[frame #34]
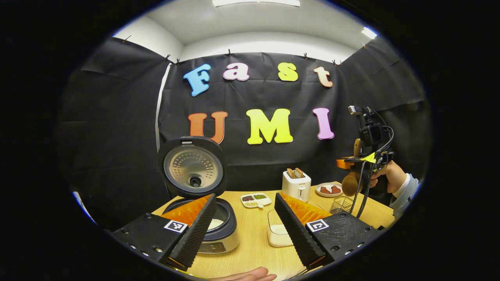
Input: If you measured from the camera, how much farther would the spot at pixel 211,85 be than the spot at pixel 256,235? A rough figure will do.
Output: about 22 in
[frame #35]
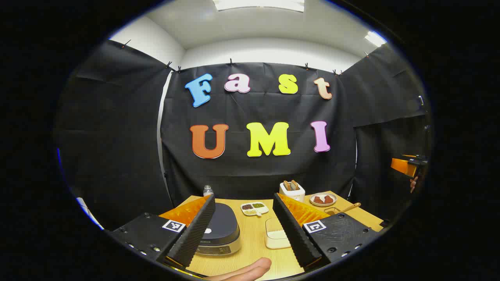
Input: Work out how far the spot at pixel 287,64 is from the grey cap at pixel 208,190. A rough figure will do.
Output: about 55 in
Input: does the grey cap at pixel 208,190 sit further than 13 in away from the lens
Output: yes
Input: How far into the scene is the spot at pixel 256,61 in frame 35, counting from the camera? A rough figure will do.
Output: about 38 in
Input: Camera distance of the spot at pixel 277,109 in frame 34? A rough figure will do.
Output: about 35 in
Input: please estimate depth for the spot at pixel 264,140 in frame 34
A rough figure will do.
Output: about 34 in
